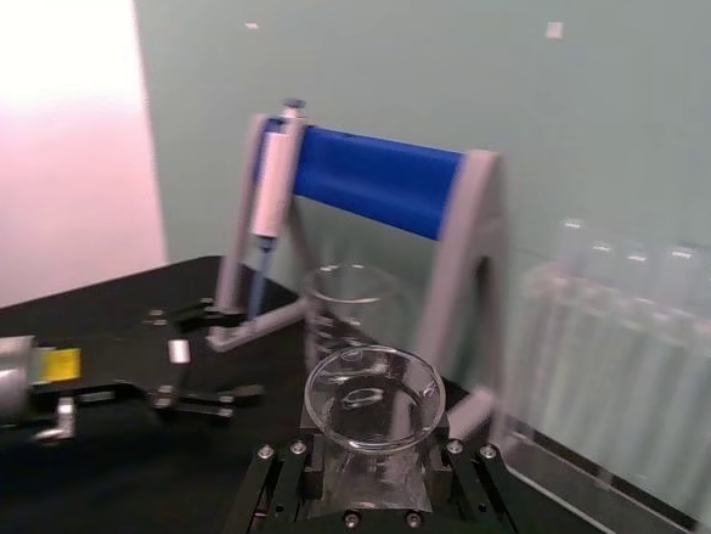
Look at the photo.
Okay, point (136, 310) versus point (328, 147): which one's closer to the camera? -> point (328, 147)
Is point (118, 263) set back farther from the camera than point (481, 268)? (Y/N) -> Y
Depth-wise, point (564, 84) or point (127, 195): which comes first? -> point (564, 84)
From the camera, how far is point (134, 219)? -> about 99.5 cm
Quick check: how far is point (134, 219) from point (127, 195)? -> about 5.5 cm
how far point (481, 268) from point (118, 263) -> about 86.1 cm
